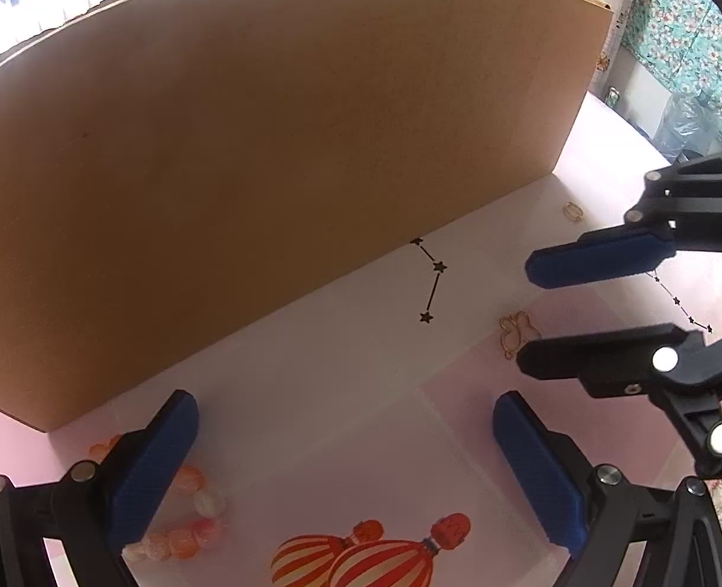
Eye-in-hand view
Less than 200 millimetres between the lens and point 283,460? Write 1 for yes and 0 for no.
1
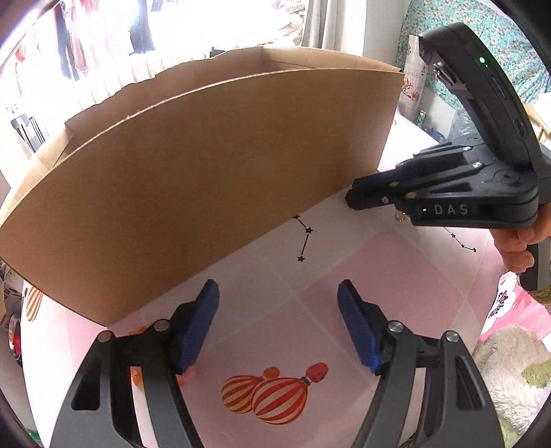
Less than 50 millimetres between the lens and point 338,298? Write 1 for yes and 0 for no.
0
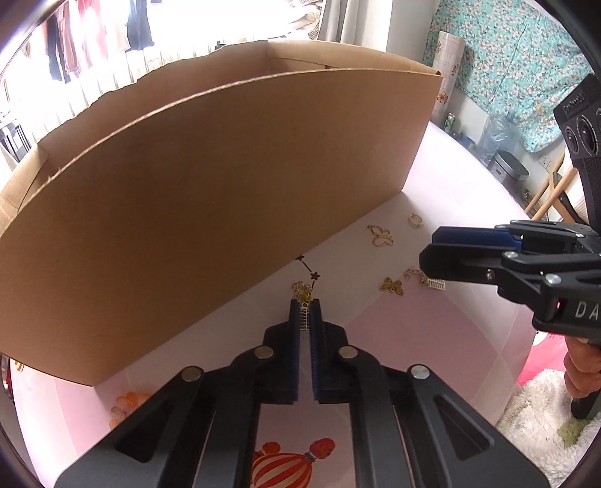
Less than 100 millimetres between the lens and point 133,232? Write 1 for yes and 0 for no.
1
